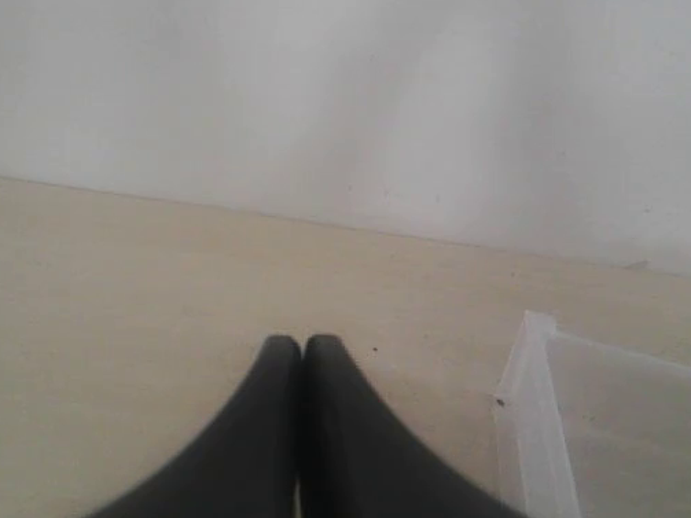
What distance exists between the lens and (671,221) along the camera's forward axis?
59.2cm

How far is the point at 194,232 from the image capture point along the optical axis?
0.547m

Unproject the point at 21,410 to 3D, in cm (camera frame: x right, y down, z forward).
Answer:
(-16.5, 7.7, 34.2)

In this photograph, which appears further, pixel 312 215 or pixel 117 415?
pixel 312 215

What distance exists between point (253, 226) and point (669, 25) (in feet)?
1.168

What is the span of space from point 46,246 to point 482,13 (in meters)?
0.369

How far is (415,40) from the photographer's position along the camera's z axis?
51.8cm

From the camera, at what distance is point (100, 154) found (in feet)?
1.868

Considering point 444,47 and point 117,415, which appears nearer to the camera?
point 117,415

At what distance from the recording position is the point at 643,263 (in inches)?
24.05

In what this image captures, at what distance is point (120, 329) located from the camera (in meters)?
0.417

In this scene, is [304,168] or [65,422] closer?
[65,422]

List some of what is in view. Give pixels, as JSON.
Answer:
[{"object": "clear box", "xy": [537, 411]}]

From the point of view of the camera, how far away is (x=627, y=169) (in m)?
0.569

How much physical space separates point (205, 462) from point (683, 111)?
563mm

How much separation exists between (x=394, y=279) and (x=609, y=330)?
0.157 meters

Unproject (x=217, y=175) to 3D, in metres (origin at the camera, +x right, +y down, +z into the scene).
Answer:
(-0.111, -0.073, 0.577)

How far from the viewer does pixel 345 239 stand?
57.9cm
